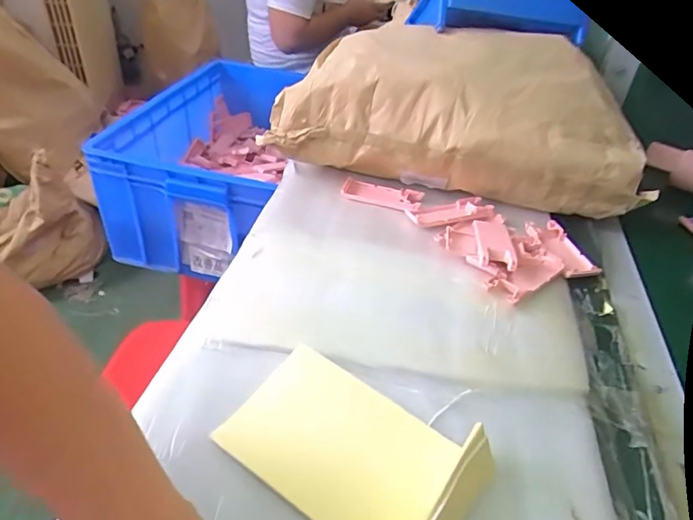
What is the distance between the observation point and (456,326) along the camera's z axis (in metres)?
0.48

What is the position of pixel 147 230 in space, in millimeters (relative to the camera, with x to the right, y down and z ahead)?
(-354, -52, 891)

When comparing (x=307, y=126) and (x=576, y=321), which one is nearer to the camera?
(x=576, y=321)

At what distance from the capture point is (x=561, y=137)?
0.59m

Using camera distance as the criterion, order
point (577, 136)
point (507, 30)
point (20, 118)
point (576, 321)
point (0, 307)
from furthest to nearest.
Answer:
point (20, 118)
point (507, 30)
point (577, 136)
point (576, 321)
point (0, 307)

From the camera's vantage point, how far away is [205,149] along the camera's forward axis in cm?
118.8

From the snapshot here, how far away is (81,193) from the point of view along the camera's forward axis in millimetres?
1637

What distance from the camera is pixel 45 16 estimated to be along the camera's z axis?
166.0 centimetres

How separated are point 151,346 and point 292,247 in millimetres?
311

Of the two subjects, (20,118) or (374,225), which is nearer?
(374,225)

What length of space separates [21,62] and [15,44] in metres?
0.06

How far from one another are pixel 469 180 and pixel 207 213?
0.44m

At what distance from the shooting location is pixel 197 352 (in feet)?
1.45

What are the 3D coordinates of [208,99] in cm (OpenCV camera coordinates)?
(-32.5, -37.8, 117.9)

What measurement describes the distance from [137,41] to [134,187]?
72.22 inches

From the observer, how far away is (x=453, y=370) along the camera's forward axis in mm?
436

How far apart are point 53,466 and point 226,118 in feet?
3.63

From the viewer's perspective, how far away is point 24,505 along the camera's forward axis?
1.04m

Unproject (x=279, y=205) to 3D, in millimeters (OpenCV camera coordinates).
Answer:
(-83, -67, 620)

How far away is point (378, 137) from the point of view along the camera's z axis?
1.976ft

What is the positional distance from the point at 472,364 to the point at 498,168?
0.27 metres

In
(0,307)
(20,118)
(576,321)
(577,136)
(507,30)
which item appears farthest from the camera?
(20,118)
